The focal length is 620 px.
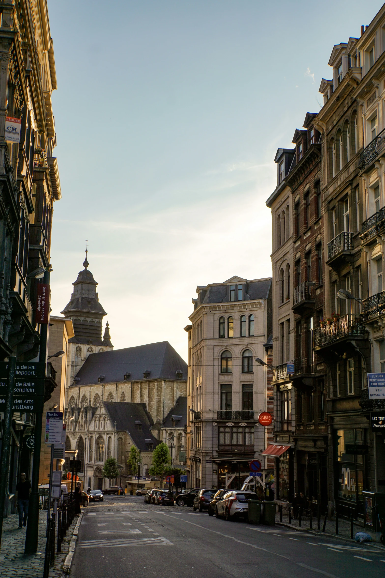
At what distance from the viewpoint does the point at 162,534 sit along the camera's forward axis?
1998 cm

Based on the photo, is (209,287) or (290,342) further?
(209,287)

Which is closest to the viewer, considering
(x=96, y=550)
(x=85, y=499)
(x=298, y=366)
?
(x=96, y=550)

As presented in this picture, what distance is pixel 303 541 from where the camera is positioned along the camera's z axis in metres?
18.5

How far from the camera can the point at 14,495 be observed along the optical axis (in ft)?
84.8

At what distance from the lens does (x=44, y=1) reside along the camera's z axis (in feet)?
94.3

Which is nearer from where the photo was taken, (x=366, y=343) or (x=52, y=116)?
(x=366, y=343)

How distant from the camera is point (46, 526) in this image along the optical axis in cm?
2092

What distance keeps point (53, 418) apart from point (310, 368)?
2002 centimetres

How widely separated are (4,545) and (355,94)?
22284mm

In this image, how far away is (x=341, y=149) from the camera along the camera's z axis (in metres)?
29.2

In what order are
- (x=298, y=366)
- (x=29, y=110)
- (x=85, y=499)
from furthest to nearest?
(x=85, y=499) > (x=298, y=366) > (x=29, y=110)

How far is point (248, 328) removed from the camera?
6006cm

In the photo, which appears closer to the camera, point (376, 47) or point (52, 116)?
point (376, 47)

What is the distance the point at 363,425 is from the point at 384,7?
16.3 meters

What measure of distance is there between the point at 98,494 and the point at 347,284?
4270cm

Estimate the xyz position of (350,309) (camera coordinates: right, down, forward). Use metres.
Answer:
(6.90, 0.87, 27.03)

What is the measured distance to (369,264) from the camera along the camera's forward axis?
2497 cm

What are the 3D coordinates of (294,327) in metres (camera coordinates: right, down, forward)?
(5.78, 2.18, 35.19)

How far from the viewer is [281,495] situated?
36938 mm

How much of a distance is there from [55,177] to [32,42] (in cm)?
1454

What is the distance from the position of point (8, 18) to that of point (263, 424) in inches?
1061

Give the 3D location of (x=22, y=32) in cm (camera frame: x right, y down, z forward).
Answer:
(-584, -879, 2133)
